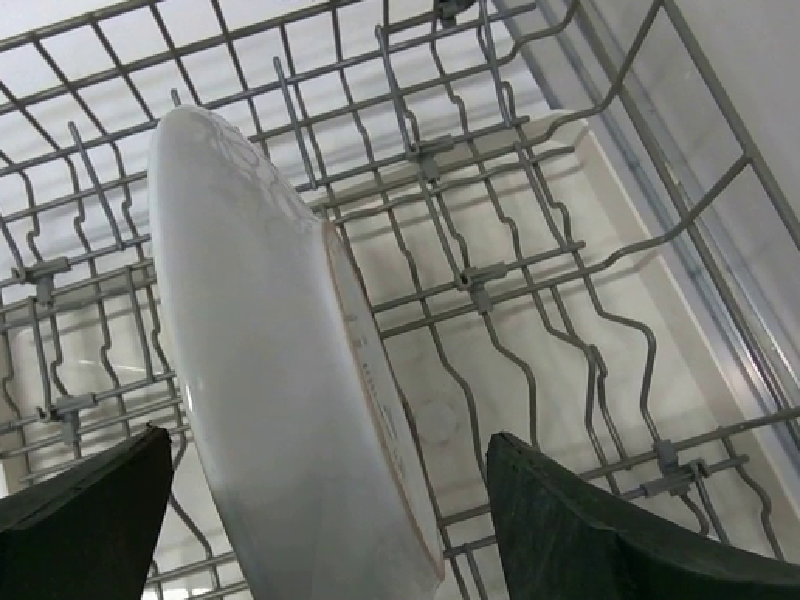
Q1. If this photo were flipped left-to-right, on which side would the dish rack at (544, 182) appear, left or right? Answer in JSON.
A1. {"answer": "left"}

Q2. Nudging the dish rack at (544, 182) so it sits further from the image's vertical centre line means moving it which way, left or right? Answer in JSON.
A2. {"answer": "right"}

